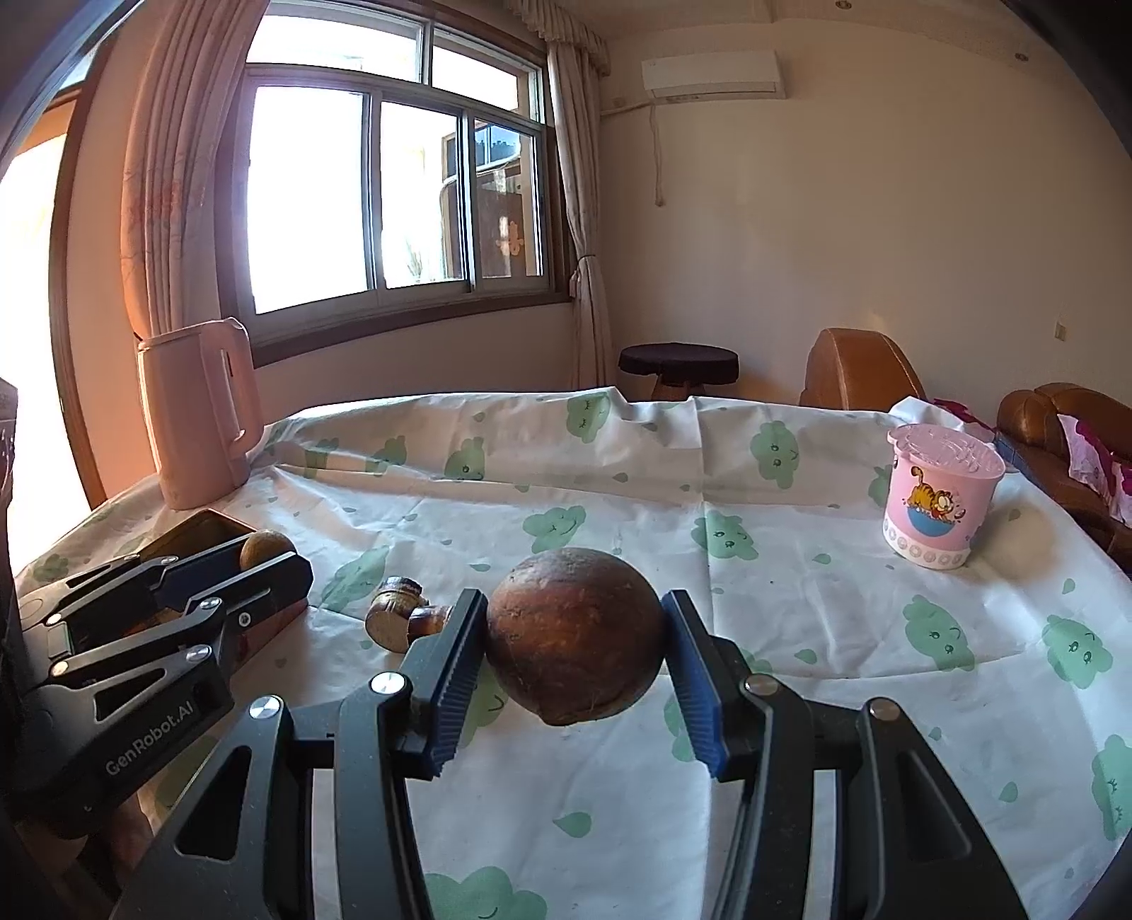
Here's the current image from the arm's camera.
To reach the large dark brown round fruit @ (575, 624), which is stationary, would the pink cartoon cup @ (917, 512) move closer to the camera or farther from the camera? Closer.
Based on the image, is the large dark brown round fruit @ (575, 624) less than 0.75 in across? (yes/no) No.
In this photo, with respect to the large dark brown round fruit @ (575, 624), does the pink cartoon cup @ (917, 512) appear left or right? Right.
